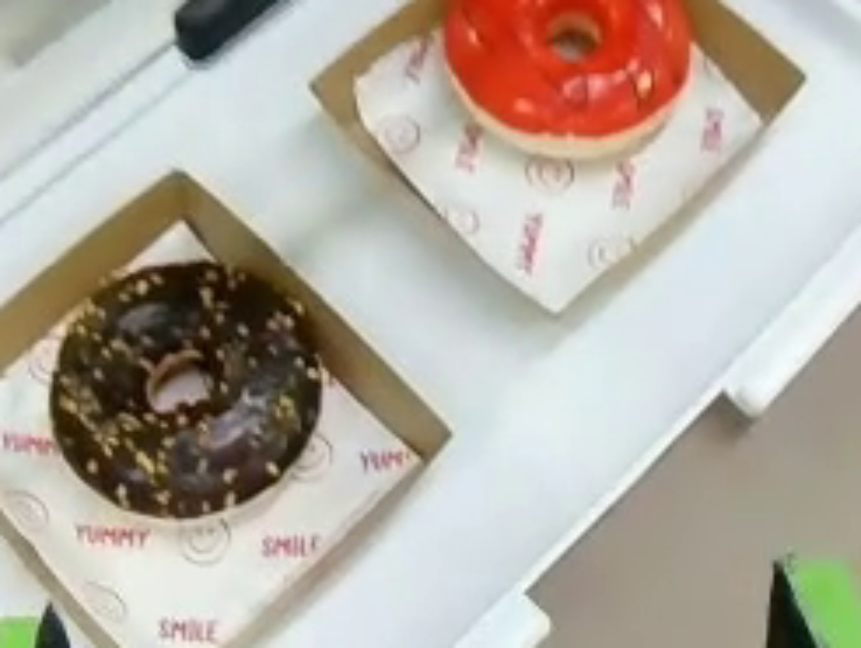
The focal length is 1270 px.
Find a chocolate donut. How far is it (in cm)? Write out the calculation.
Location: (194, 457)
Edges: (58, 369), (321, 413)
Apparent span = √((321 − 58)² + (413 − 369)²) = 267 px
Actual span ≈ 9.2 cm
Distance from the camera = focal length × actual span / apparent span = 1270 × 9.2 / 267 = 43.8 cm
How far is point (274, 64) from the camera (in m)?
0.506
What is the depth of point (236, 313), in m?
0.429
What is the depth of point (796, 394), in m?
0.444
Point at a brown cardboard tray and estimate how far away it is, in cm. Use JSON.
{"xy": [176, 201], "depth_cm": 45.5}
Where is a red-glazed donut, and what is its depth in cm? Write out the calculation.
Location: (568, 33)
Edges: (446, 47), (691, 47)
Apparent span = 691 − 446 = 245 px
Actual span ≈ 9.4 cm
Distance from the camera = focal length × actual span / apparent span = 1270 × 9.4 / 245 = 48.7 cm
